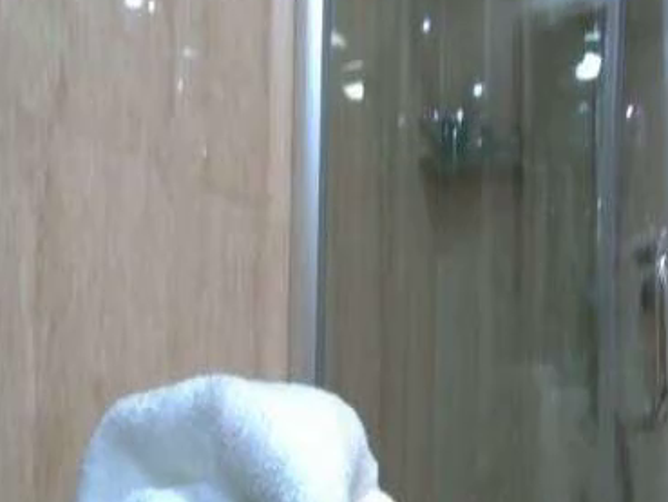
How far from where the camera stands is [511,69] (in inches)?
30.79

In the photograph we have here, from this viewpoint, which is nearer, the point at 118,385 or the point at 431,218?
the point at 118,385

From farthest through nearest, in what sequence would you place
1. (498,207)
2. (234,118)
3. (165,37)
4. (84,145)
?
(498,207) → (234,118) → (165,37) → (84,145)

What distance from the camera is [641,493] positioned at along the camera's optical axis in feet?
2.189

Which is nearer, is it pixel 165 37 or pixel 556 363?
pixel 165 37

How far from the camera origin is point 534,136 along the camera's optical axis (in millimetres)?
762

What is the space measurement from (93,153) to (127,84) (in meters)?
0.062

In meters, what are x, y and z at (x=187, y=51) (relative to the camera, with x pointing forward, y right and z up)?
(0.580, -0.143, 0.144)

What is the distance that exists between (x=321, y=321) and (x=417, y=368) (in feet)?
0.454

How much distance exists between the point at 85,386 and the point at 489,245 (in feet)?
1.679

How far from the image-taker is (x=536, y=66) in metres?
0.770

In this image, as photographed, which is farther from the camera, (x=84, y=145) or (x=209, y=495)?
(x=84, y=145)

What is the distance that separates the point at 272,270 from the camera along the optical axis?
2.378 ft

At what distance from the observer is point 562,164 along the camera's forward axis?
746 mm

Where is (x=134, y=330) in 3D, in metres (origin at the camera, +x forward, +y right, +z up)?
(0.507, -0.176, -0.053)

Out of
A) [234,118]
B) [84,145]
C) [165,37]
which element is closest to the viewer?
[84,145]

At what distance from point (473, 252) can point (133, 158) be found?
44.5 centimetres

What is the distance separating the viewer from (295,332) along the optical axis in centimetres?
77.6

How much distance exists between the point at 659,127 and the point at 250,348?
501mm

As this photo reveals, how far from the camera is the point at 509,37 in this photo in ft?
2.585

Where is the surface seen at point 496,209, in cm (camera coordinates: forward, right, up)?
(76.9, 20.5, 3.7)

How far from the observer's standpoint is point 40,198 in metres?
0.422

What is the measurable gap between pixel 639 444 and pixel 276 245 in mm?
451
